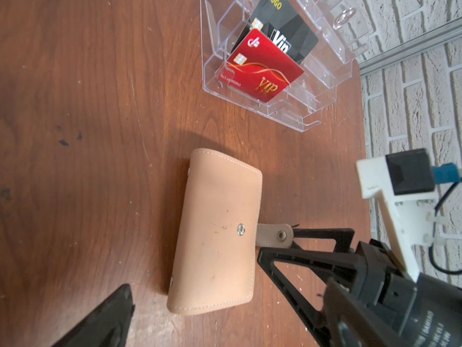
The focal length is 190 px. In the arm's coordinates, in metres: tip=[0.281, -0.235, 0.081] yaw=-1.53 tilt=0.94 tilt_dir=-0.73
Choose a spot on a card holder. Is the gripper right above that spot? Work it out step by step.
Card holder: pixel (218, 231)
Going straight down, the gripper lands at: (170, 264)
Gap right in the picture ≈ 0.033 m
Gap up in the picture ≈ 0.021 m
Picture right, in the arm's axes = (cos(yaw), sin(yaw)) = (cos(-1.53), sin(-1.53)) = (0.041, -0.999)
Picture up, in the arm's axes = (-sin(yaw), cos(yaw)) = (0.999, 0.041)
Move = gap right * picture right + gap up * picture up = 0.033 * (0.041, -0.999) + 0.021 * (0.999, 0.041) = (0.022, -0.032) m
Goal = tip + move = (0.281, -0.235) + (0.022, -0.032) = (0.303, -0.267) m
Length of the move = sqrt(0.022^2 + (-0.032)^2) = 0.039 m
Lined up (within 0.02 m)? 0.039 >= 0.02, so no
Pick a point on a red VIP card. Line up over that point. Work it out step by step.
Red VIP card: pixel (262, 72)
Going straight down, the gripper lands at: (170, 264)
Gap right in the picture ≈ 0.077 m
Gap up in the picture ≈ 0.163 m
Picture right, in the arm's axes = (cos(yaw), sin(yaw)) = (cos(-1.53), sin(-1.53)) = (0.041, -0.999)
Picture up, in the arm's axes = (-sin(yaw), cos(yaw)) = (0.999, 0.041)
Move = gap right * picture right + gap up * picture up = 0.077 * (0.041, -0.999) + 0.163 * (0.999, 0.041) = (0.166, -0.070) m
Goal = tip + move = (0.281, -0.235) + (0.166, -0.070) = (0.447, -0.305) m
Length of the move = sqrt(0.166^2 + (-0.070)^2) = 0.180 m
Already lined up (within 0.02 m)? 0.180 >= 0.02, so no
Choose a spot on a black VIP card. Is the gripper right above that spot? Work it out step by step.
Black VIP card: pixel (290, 33)
Going straight down, the gripper lands at: (170, 264)
Gap right in the picture ≈ 0.080 m
Gap up in the picture ≈ 0.186 m
Picture right, in the arm's axes = (cos(yaw), sin(yaw)) = (cos(-1.53), sin(-1.53)) = (0.041, -0.999)
Picture up, in the arm's axes = (-sin(yaw), cos(yaw)) = (0.999, 0.041)
Move = gap right * picture right + gap up * picture up = 0.080 * (0.041, -0.999) + 0.186 * (0.999, 0.041) = (0.189, -0.072) m
Goal = tip + move = (0.281, -0.235) + (0.189, -0.072) = (0.470, -0.307) m
Length of the move = sqrt(0.189^2 + (-0.072)^2) = 0.202 m
Lined up (within 0.02 m)? 0.202 >= 0.02, so no
